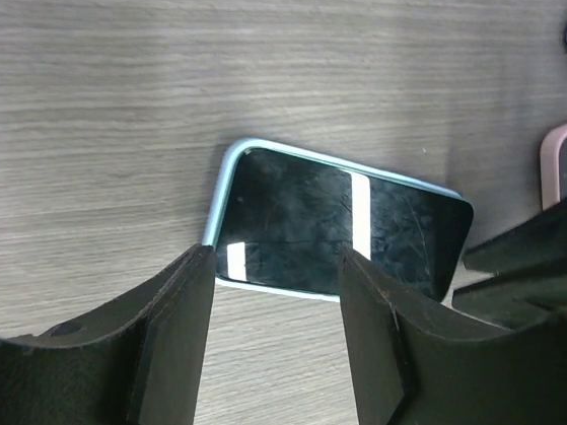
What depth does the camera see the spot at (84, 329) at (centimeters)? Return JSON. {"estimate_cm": 7.1}
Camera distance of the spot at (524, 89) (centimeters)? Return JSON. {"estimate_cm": 24.8}
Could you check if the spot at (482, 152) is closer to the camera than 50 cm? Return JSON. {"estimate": true}
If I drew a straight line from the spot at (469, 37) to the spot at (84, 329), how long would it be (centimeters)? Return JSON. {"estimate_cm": 24.3}
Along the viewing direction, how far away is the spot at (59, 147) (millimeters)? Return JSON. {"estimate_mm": 173}
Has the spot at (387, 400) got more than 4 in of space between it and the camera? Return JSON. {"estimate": false}
